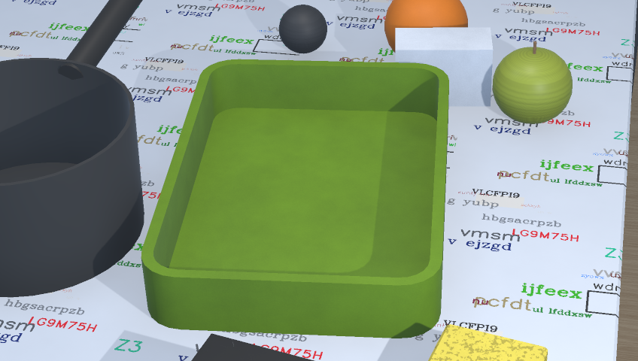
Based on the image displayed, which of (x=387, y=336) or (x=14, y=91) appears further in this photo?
(x=14, y=91)

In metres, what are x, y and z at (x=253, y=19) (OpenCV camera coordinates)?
(-0.060, -0.149, 1.281)

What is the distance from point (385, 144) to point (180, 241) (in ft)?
0.64

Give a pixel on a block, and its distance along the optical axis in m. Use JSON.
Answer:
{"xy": [452, 58], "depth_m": 1.119}

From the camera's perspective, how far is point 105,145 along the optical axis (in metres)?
1.06

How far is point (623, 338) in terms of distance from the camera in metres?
2.09

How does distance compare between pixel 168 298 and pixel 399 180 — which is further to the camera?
pixel 399 180

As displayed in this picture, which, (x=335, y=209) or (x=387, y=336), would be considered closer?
(x=387, y=336)

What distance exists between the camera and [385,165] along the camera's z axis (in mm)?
1071

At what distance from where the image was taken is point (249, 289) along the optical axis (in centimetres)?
89.6

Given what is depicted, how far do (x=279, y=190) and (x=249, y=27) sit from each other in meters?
0.27

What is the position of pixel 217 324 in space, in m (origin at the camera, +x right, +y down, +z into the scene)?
(-0.068, 0.096, 0.916)

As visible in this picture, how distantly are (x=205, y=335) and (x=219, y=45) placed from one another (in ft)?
1.30

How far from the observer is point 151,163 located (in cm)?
108.8

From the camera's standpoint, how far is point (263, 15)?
1288 millimetres

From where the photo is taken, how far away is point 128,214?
3.217 feet

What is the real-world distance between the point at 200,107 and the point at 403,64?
0.17 meters

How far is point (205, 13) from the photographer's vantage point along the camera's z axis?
129.4 cm
